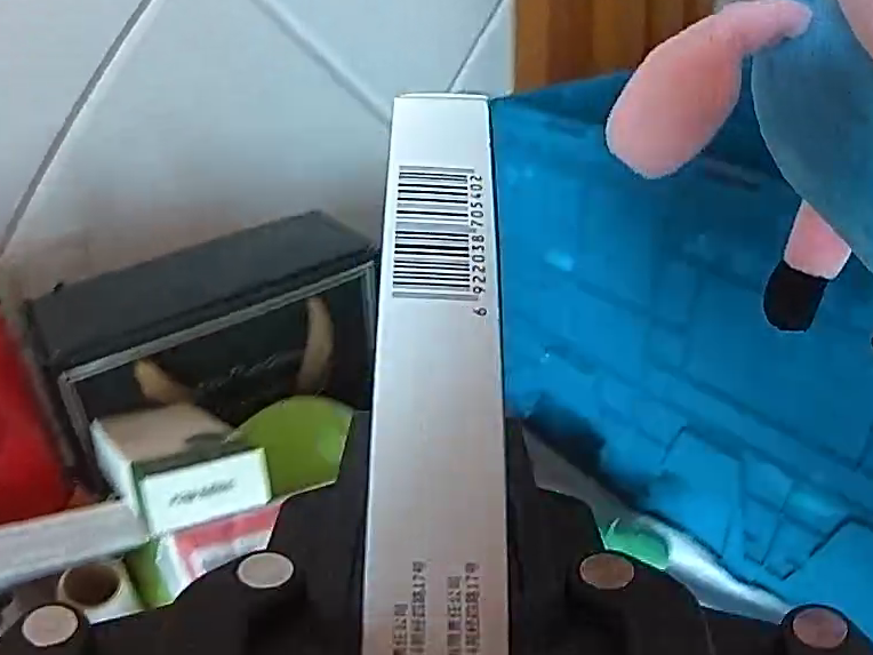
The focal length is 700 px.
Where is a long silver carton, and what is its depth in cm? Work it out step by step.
Pixel: (437, 397)
Opposite edges: (368, 486), (505, 490)
Size in pixels = sqrt((505 - 368)^2 + (490 - 486)^2) = 137 px
True size ≈ 1.7 cm
Depth = focal length * true size / size in pixels = 700 * 1.7 / 137 = 8.7 cm
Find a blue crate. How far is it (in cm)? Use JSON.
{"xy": [863, 454], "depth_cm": 29.3}
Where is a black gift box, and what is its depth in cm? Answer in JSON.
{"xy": [211, 321], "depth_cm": 47.9}
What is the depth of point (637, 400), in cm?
41.5
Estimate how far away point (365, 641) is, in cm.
7.2
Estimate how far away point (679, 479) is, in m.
0.404
